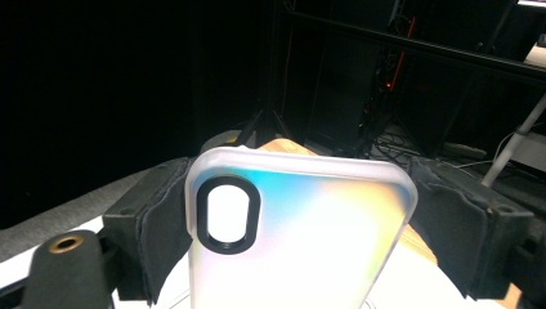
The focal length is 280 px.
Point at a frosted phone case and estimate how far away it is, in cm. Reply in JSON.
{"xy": [330, 205], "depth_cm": 8.3}
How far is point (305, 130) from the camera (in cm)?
147.0
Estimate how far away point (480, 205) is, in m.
0.066
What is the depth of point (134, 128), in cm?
107.4
